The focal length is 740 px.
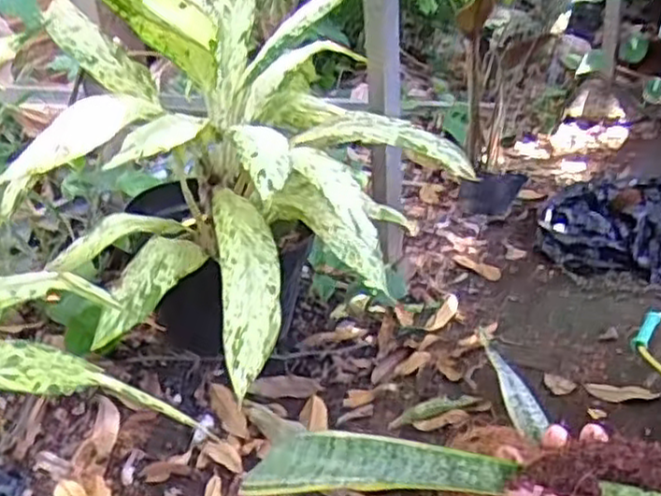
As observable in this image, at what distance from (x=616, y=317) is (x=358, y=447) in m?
0.979

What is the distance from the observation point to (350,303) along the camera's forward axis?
1.323 meters

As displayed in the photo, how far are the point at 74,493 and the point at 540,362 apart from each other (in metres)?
0.712

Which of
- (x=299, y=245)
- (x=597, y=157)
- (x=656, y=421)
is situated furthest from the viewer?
(x=597, y=157)

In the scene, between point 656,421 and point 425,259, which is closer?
point 656,421

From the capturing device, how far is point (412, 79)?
7.217 feet

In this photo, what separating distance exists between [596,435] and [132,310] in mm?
690

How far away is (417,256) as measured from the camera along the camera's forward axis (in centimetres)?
148.1

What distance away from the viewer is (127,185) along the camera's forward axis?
1.406m

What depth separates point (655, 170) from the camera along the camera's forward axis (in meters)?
1.718

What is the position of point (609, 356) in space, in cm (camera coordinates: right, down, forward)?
(44.4, 17.3, 115.7)

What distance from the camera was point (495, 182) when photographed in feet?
5.281

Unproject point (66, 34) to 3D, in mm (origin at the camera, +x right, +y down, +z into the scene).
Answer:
(-334, -272, 962)

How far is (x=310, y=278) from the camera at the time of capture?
4.414ft

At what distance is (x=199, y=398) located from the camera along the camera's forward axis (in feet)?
3.754

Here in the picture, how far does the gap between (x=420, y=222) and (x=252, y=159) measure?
2.931ft

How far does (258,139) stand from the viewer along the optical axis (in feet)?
2.824

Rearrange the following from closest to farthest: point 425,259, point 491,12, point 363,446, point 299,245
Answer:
point 363,446, point 299,245, point 491,12, point 425,259

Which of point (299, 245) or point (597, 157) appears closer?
point (299, 245)

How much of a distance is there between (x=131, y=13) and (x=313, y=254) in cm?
59.6

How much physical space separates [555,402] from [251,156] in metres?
0.600

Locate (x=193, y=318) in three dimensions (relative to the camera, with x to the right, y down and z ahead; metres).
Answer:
(-0.210, 0.109, 1.150)
